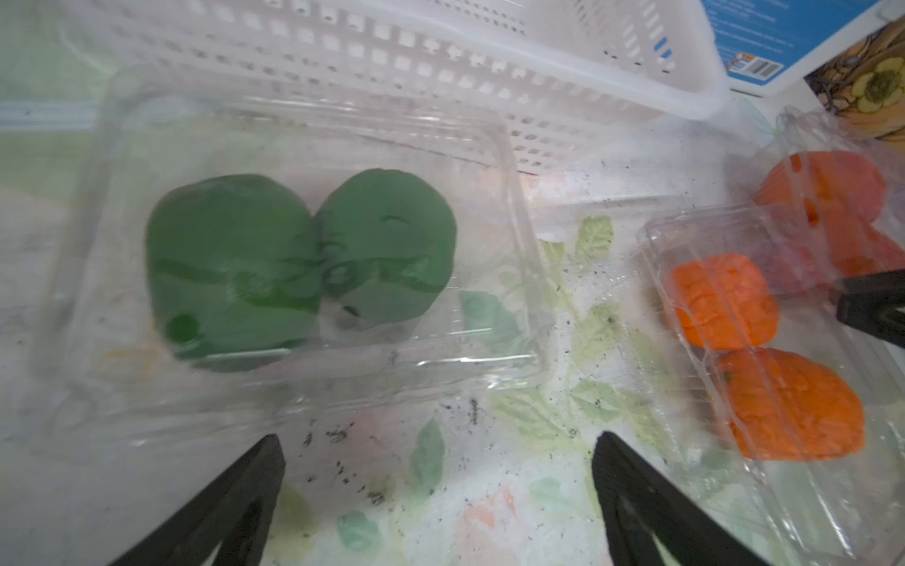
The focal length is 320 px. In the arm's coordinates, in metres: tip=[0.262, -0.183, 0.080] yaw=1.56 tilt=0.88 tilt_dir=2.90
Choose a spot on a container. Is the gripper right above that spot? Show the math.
Container: pixel (174, 136)
Where the gripper would land: (405, 436)
Gap right in the picture ≈ -0.138 m
Gap up in the picture ≈ 0.148 m
Picture right, in the arm's axes = (cos(yaw), sin(yaw)) = (cos(1.56), sin(1.56)) = (0.011, 1.000)
Picture up, in the arm's axes = (-sin(yaw), cos(yaw)) = (-1.000, 0.011)
Move = gap right · picture right + gap up · picture up = -0.138 · (0.011, 1.000) + 0.148 · (-1.000, 0.011) = (-0.150, -0.136) m
Target = tip + move = (0.262, -0.183) + (-0.150, -0.136) = (0.112, -0.319) m
Distance to move = √((-0.150)² + (-0.136)²) = 0.202 m
Lined up (within 0.02 m)? 0.202 ≥ 0.02, so no
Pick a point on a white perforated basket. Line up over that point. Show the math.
White perforated basket: pixel (580, 67)
Where the gripper would land: (405, 436)
Gap right in the picture ≈ 0.051 m
Gap up in the picture ≈ 0.132 m
Picture right, in the arm's axes = (cos(yaw), sin(yaw)) = (cos(1.56), sin(1.56)) = (0.011, 1.000)
Picture up, in the arm's axes = (-sin(yaw), cos(yaw)) = (-1.000, 0.011)
Move = gap right · picture right + gap up · picture up = 0.051 · (0.011, 1.000) + 0.132 · (-1.000, 0.011) = (-0.131, 0.052) m
Target = tip + move = (0.262, -0.183) + (-0.131, 0.052) = (0.131, -0.131) m
Distance to move = √((-0.131)² + 0.052²) = 0.141 m
Lined up to begin with (within 0.02 m)? 0.141 ≥ 0.02, so no
